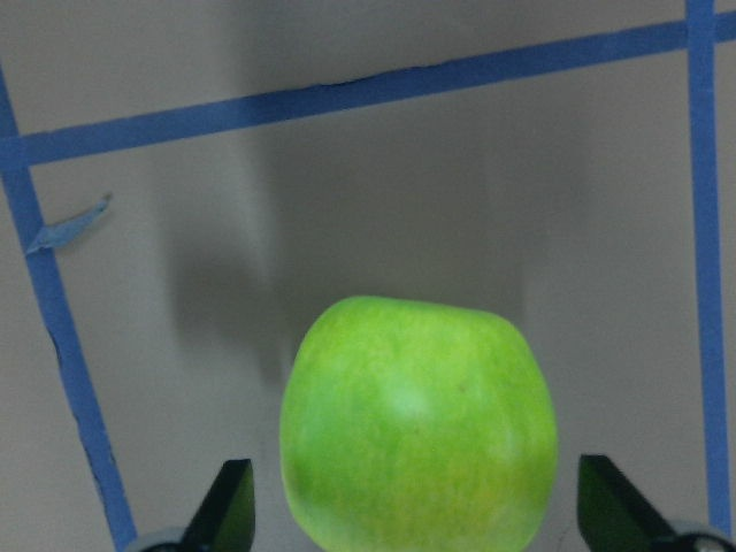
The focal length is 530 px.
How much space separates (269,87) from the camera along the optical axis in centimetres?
17.8

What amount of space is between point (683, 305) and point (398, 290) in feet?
0.366

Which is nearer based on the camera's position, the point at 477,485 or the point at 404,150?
the point at 477,485

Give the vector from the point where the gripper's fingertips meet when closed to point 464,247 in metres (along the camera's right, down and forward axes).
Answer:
(0.021, -0.068, 0.034)

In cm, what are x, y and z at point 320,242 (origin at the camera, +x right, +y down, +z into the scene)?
(-1.8, -1.3, 18.9)

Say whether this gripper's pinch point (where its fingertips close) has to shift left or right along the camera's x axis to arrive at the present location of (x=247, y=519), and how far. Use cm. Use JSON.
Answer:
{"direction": "left", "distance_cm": 4.5}

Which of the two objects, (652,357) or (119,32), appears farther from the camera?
(652,357)

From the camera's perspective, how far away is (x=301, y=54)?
17.6 cm

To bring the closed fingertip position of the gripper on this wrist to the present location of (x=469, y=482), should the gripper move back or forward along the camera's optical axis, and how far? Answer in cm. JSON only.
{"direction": "back", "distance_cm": 2.0}

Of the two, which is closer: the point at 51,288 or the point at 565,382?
the point at 51,288

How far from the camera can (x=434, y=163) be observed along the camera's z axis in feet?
0.613

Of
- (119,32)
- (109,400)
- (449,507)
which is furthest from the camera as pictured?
(109,400)

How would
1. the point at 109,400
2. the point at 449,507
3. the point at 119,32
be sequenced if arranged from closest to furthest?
the point at 449,507
the point at 119,32
the point at 109,400

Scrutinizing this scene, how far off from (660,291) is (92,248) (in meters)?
0.208

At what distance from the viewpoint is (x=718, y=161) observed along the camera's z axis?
19.5cm

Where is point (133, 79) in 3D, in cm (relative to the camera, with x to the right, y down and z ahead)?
(-7.7, -6.5, 17.4)

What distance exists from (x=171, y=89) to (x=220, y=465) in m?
0.137

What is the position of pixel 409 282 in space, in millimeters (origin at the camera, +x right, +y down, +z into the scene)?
(14, 2, 195)

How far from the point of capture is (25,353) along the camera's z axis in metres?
0.188

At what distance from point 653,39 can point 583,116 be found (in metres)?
0.035

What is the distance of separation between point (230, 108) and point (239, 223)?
38mm

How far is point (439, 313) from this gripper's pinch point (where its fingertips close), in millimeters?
48

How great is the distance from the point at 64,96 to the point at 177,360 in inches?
3.78

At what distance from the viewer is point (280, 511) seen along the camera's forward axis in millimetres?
210

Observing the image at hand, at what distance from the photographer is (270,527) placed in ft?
0.692

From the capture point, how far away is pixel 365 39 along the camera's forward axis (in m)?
0.177

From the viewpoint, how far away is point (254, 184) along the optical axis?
184 millimetres
